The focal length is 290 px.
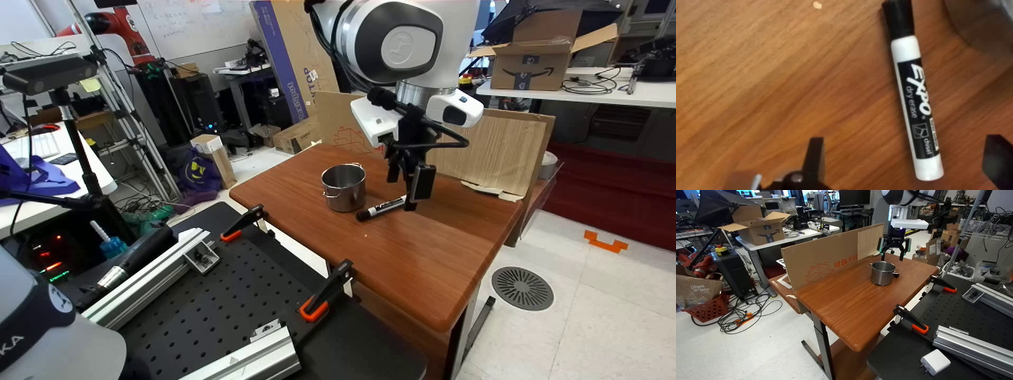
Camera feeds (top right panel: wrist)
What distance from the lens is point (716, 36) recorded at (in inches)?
7.34

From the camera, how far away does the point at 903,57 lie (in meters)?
0.17

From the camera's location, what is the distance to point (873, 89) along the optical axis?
0.19m

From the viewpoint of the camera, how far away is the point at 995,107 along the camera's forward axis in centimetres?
19.8

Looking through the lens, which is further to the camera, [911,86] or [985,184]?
[985,184]

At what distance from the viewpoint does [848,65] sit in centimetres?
19.2

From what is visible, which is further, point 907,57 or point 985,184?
point 985,184

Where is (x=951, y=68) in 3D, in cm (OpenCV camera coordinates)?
(7.1, -1.8, 19.4)

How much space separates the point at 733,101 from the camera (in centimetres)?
19.1

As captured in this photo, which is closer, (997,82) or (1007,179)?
(1007,179)

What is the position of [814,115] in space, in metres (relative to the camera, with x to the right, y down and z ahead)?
(-0.020, 0.014, 0.195)

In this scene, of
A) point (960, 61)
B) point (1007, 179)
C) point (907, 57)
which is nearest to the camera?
point (1007, 179)

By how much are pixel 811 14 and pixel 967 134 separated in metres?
0.13

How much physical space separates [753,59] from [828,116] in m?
0.06

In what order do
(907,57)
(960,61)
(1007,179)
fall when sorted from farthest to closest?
(960,61) → (907,57) → (1007,179)

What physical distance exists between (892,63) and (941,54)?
0.03 m

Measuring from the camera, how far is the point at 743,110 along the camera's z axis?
0.631 ft

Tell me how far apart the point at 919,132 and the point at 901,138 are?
0.071 ft

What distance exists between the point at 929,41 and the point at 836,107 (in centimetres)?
7.4

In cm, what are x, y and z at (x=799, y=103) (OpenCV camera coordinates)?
(-2.9, 0.6, 19.4)

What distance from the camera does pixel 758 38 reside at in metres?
0.19

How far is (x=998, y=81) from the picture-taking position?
7.73 inches

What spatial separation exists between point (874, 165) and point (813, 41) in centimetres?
9.3
